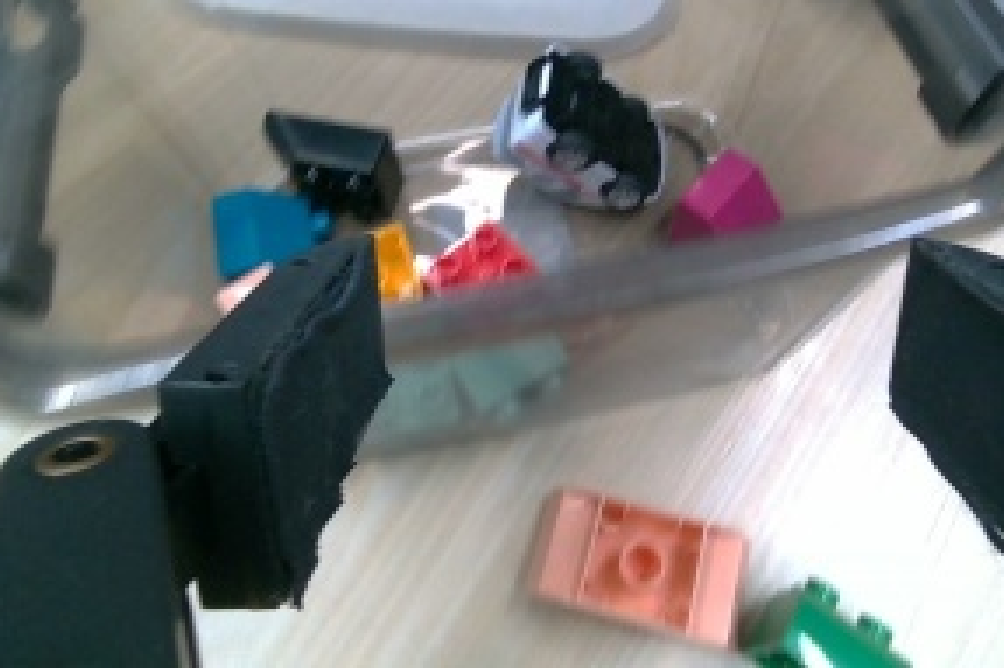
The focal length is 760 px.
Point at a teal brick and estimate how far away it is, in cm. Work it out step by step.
Position in the image: (267, 229)
Edges: (216, 236), (331, 224)
Size in the image = sqrt((331 - 216)**2 + (236 - 224)**2) = 116 px
Physical size ~ 4.0 cm
Depth = focal length * physical size / size in the image = 760 * 4.0 / 116 = 26.2 cm
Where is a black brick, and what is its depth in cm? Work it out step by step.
Position in the image: (341, 162)
Edges: (281, 160), (399, 181)
Size in the image = sqrt((399 - 281)**2 + (181 - 160)**2) = 120 px
Physical size ~ 4.2 cm
Depth = focal length * physical size / size in the image = 760 * 4.2 / 120 = 26.6 cm
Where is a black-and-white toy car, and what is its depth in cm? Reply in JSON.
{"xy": [585, 134], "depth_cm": 26.2}
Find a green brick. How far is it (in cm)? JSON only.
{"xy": [820, 634], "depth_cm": 19.0}
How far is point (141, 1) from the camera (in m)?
0.233
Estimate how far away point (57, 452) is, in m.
0.066
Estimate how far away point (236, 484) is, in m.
0.070
